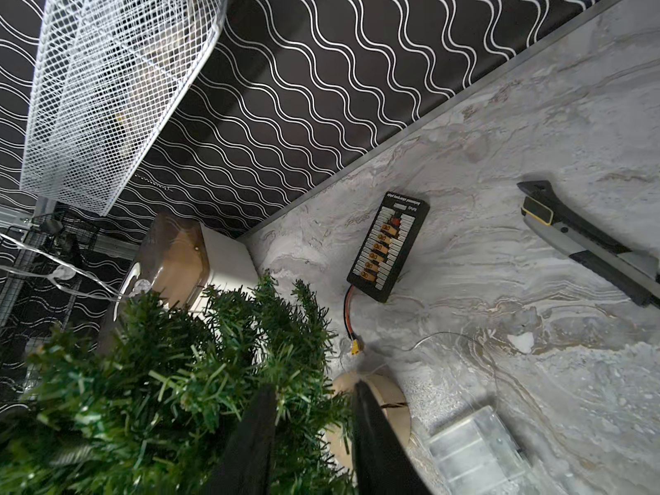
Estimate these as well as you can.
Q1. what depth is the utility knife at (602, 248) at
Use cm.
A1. approx. 25.3 centimeters

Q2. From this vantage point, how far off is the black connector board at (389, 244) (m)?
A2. approx. 0.400 meters

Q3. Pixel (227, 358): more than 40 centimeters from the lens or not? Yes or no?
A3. no

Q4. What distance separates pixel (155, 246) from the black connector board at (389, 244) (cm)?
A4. approx. 42.0 centimeters

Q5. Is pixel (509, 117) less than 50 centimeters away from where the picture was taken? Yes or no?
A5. yes

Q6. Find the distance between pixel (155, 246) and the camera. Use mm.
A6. approx. 499 millimeters

